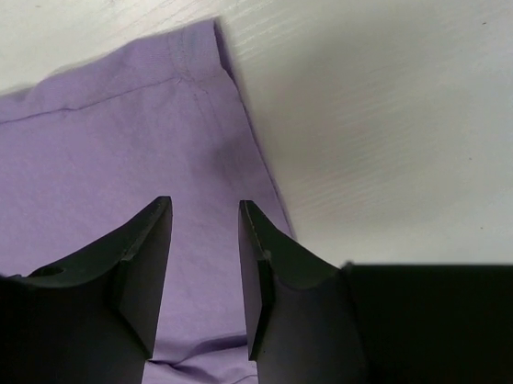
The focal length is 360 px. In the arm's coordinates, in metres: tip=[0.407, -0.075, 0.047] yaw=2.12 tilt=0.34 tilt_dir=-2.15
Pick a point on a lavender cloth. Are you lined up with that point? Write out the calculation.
Lavender cloth: pixel (38, 170)
Spot straight below the gripper: (219, 157)
Offset right in the image ≈ -0.105 m
Offset up in the image ≈ -0.019 m
Image right, in the arm's axes = (cos(yaw), sin(yaw)) = (cos(2.12), sin(2.12)) = (-0.522, 0.853)
Image up, in the arm's axes = (-sin(yaw), cos(yaw)) = (-0.853, -0.522)
Move = offset right × image right + offset up × image up = -0.105 × (-0.522, 0.853) + (-0.019) × (-0.853, -0.522) = (0.071, -0.080) m
New position = tip + move = (0.407, -0.075) + (0.071, -0.080) = (0.478, -0.155) m
Length of the move = √(0.071² + (-0.080)²) = 0.107 m
Lined up (within 0.02 m)? 0.107 ≥ 0.02, so no
